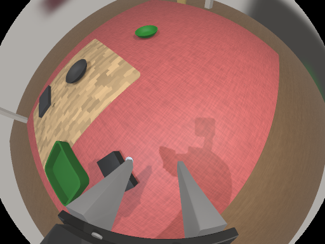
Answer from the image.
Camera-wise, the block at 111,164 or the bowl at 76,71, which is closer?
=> The block
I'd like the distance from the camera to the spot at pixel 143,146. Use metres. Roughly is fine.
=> Approx. 0.23 metres
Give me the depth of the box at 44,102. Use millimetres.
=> Approx. 282 millimetres
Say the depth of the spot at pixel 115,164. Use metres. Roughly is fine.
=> Approx. 0.20 metres
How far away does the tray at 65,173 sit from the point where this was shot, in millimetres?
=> Approx. 224 millimetres
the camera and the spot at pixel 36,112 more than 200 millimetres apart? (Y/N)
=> Y
